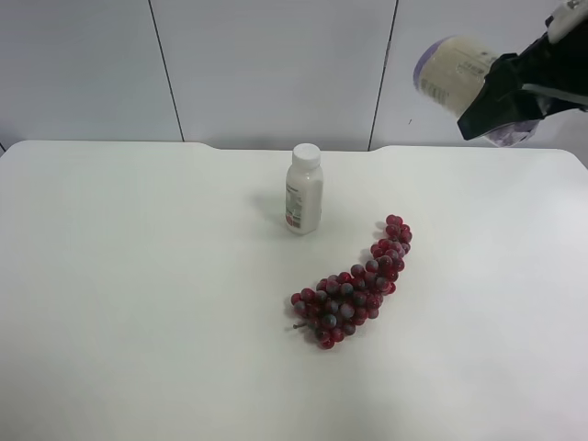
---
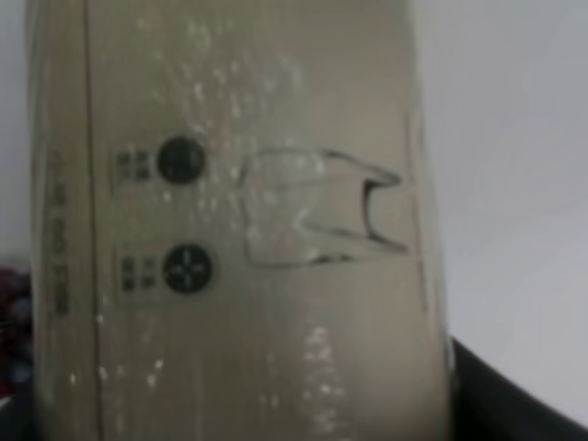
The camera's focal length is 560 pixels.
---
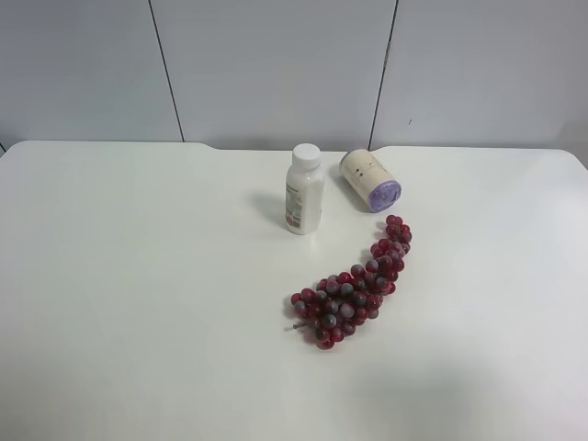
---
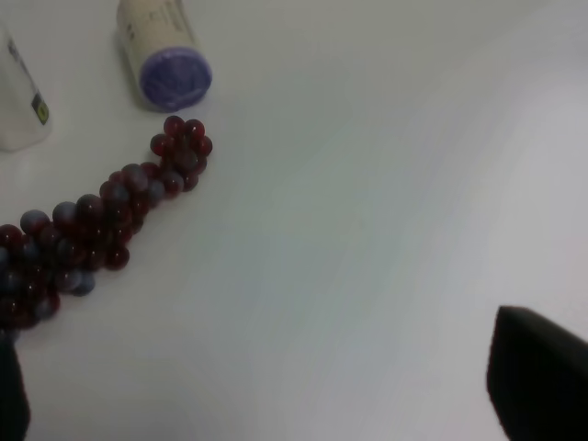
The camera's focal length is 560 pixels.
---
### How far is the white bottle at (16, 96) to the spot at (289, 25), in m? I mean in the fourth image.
0.282m

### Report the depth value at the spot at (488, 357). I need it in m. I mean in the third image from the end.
0.380m

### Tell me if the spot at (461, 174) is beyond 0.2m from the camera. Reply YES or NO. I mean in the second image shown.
YES

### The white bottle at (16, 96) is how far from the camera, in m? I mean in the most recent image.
0.467m

